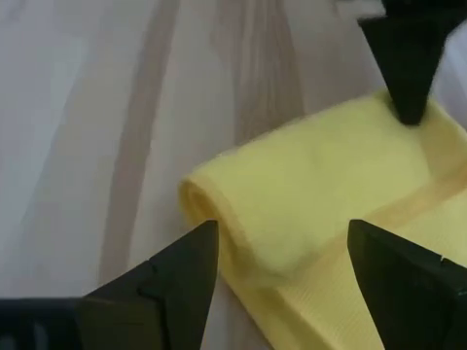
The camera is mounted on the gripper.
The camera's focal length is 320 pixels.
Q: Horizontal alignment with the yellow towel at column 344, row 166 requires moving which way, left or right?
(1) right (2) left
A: (1)
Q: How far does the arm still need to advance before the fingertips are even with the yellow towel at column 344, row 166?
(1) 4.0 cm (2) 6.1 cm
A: (2)
